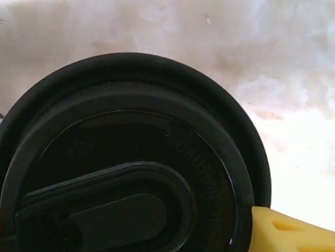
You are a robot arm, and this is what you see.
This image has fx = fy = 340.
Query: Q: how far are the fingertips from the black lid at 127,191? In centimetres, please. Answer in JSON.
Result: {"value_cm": 1.2}
